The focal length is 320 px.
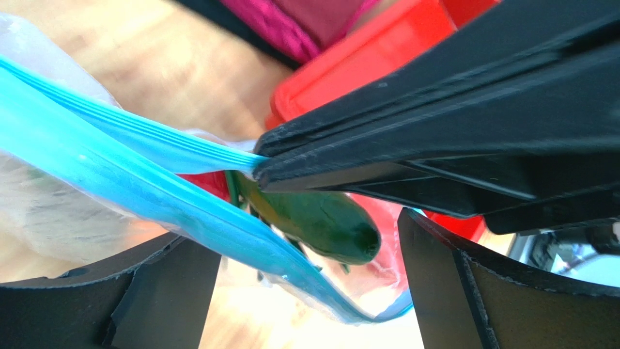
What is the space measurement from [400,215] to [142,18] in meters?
0.308

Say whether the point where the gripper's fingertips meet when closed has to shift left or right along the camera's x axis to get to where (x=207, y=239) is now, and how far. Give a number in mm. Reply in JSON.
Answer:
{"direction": "left", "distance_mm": 28}

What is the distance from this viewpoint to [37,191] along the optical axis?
0.239 metres

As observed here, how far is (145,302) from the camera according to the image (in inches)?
3.09

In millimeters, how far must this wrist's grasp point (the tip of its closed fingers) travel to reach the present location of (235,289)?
208

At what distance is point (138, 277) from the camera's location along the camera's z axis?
75 mm

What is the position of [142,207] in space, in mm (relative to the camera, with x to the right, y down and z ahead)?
(-42, 7, 77)

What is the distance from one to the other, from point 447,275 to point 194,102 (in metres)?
0.292

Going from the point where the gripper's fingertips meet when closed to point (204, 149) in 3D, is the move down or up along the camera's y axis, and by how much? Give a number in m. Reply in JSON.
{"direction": "up", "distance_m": 0.026}

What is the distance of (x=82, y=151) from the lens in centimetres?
6.9

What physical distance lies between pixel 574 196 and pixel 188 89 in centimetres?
31.6

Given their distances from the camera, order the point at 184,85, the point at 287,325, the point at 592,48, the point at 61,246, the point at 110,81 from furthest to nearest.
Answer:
the point at 287,325
the point at 184,85
the point at 110,81
the point at 61,246
the point at 592,48

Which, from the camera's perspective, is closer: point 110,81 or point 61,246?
point 61,246

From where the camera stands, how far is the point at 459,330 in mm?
88

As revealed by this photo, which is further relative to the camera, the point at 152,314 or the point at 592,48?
the point at 152,314

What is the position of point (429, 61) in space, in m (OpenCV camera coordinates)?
(0.025, -0.025, 0.068)

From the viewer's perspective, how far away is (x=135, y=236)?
27.3cm

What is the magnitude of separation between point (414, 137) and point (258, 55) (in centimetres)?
32.7

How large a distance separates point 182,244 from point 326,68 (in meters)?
0.244

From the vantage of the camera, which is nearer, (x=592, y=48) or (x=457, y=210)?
(x=592, y=48)

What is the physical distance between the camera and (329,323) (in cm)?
36.5

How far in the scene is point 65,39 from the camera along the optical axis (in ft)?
0.878

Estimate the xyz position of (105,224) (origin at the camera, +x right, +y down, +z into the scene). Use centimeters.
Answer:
(-17.5, 4.0, 26.1)

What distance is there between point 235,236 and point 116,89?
271 mm

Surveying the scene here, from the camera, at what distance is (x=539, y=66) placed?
0.062 meters

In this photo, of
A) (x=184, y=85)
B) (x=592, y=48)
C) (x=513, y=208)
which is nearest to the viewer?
(x=592, y=48)

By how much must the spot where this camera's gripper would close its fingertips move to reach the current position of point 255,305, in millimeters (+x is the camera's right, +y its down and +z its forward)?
(-60, 114, 176)
